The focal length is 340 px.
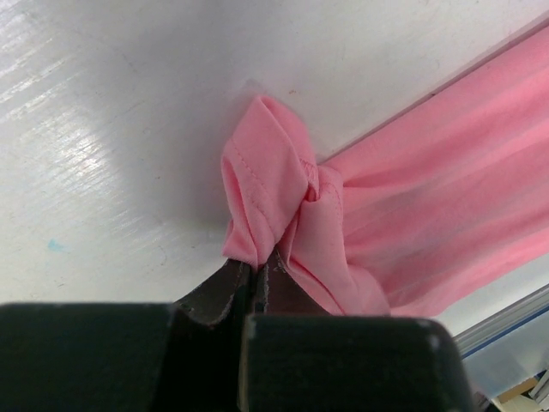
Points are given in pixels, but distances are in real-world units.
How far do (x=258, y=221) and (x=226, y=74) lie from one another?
51 mm

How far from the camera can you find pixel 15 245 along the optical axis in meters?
0.12

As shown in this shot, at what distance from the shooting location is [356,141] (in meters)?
0.14

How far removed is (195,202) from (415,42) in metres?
0.10

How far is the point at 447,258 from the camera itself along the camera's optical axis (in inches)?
8.21

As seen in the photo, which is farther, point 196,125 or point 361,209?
point 361,209

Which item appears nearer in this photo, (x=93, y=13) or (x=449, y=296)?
(x=93, y=13)

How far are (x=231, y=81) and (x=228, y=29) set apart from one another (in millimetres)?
15

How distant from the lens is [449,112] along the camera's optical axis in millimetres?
141

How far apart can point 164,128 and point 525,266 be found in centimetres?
33.8

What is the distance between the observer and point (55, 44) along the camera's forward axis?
0.281 feet

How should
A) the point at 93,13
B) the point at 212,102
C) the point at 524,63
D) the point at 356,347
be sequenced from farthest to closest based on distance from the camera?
the point at 524,63 > the point at 212,102 > the point at 93,13 > the point at 356,347

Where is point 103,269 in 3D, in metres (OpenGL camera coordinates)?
(-0.071, -0.025, -0.139)

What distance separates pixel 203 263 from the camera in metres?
0.16

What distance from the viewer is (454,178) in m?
0.17

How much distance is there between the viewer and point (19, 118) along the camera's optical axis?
0.09 meters

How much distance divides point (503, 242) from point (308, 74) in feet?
0.61

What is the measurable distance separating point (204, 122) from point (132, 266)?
7.2 cm

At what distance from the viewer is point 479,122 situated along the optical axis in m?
0.15

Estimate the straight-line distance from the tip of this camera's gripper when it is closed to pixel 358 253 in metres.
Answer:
0.06

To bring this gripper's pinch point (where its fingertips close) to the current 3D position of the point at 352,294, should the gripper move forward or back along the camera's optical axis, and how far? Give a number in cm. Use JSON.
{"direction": "forward", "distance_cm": 2.5}

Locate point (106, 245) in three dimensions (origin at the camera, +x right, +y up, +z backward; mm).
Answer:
(-66, -15, -132)

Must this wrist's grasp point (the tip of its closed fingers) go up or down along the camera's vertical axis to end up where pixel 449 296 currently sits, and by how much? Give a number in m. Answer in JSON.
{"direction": "down", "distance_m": 0.046}

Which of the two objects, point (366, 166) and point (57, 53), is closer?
point (57, 53)

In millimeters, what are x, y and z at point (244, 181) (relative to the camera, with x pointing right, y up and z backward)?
(-10, 9, -118)

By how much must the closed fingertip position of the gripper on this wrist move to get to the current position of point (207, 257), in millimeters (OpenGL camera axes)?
(-25, -5, -6)

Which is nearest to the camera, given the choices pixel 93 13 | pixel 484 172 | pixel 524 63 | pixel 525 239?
pixel 93 13
